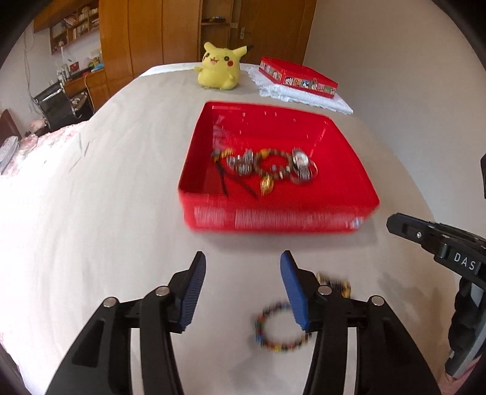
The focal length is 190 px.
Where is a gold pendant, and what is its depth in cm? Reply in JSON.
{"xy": [266, 185], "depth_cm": 27.3}
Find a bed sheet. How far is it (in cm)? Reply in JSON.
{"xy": [106, 212], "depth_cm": 22.2}
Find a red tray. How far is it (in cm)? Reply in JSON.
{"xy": [358, 170], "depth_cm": 24.5}
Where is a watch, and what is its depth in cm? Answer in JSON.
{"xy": [300, 159], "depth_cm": 29.4}
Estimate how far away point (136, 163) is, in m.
0.282
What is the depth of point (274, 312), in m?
0.180
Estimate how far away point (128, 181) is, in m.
0.258
